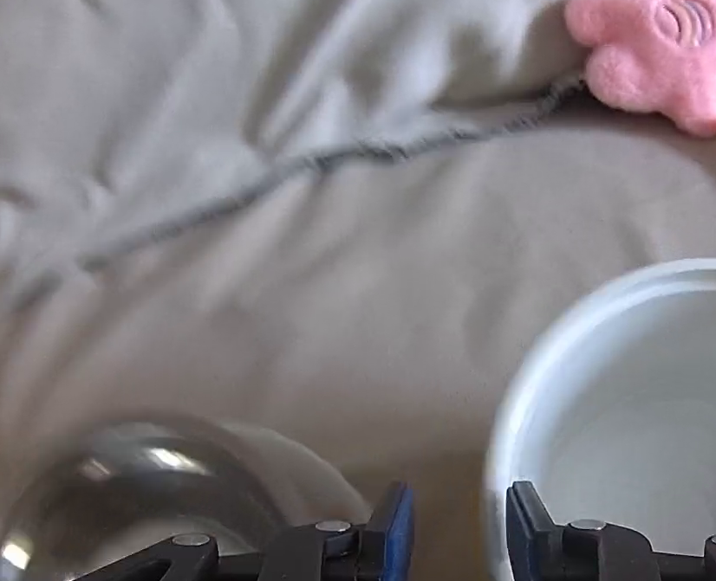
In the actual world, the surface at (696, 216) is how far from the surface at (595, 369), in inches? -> 9.4 inches
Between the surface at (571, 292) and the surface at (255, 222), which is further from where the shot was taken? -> the surface at (255, 222)
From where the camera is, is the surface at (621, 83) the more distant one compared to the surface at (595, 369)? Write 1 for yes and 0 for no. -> 1
